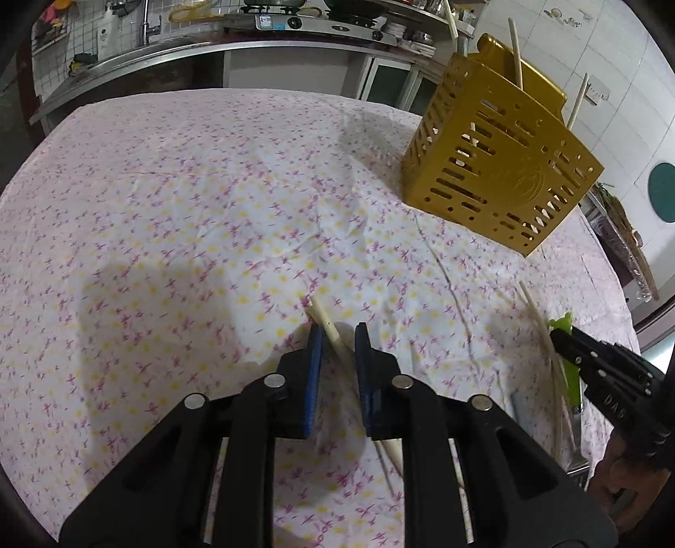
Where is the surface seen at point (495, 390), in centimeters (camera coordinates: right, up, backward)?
(10.1, -7.7, -13.0)

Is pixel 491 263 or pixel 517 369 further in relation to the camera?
pixel 491 263

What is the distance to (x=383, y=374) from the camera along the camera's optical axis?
83 mm

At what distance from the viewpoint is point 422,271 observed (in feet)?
0.55

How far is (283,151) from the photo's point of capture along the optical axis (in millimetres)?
197

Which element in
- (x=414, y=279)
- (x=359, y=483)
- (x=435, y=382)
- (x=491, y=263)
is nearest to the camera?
(x=359, y=483)

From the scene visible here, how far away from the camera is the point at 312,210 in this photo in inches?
6.65

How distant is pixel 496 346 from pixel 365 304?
10.0cm

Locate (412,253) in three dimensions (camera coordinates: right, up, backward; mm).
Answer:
(52, 11, -173)

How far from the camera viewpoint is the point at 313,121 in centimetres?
24.1

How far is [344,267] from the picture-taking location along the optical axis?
0.15 metres

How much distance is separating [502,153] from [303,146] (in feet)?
0.53

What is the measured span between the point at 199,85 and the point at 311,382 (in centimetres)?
96.3

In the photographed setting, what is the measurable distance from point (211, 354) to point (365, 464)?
0.09 metres

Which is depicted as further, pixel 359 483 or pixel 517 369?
pixel 517 369

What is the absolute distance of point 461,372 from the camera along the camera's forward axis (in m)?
0.13

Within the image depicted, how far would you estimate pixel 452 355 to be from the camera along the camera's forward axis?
138mm
